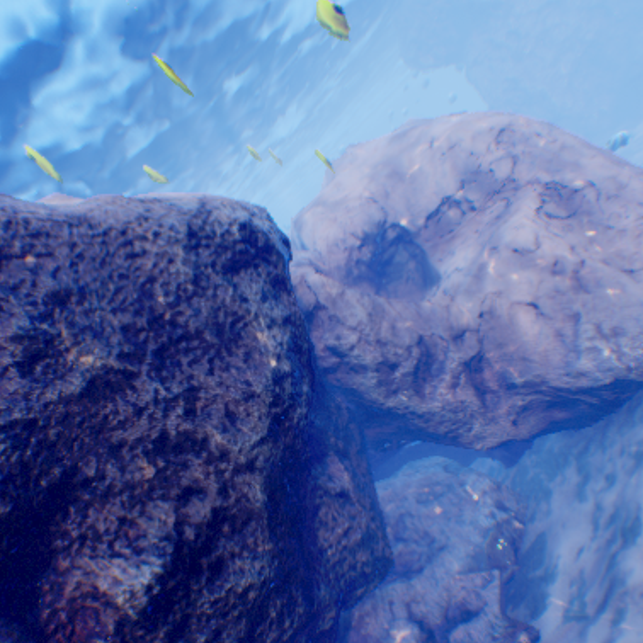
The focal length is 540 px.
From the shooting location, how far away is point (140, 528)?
12.1ft

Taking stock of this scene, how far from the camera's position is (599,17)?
30.8 meters

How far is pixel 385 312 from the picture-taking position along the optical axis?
783cm

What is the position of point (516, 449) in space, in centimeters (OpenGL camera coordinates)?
(347, -236, -978)

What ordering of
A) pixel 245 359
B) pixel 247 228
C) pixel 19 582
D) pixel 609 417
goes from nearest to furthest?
pixel 19 582
pixel 245 359
pixel 247 228
pixel 609 417

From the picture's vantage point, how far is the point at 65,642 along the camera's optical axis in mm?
3267

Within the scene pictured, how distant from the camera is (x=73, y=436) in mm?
3732

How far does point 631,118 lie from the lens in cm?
3093

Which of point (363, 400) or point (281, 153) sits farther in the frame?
point (281, 153)

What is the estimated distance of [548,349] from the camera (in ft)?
25.1

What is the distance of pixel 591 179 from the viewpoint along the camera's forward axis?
899cm

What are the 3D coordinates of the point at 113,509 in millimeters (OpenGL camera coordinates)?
(-1511, -1365, -3693)

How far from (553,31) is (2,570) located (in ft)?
116

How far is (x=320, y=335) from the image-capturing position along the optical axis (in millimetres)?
7682

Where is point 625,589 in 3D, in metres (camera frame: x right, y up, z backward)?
(3.14, -2.80, -5.52)

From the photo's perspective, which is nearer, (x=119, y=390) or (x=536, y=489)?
(x=119, y=390)

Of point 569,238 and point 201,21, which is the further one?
point 201,21

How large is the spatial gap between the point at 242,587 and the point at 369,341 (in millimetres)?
4171

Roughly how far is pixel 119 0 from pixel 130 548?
1315 cm

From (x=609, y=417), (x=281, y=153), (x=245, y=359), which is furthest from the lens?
(x=281, y=153)

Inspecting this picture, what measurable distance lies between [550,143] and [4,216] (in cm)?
850

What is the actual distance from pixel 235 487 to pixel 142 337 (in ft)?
4.77

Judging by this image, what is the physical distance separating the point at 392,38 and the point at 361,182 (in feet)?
108
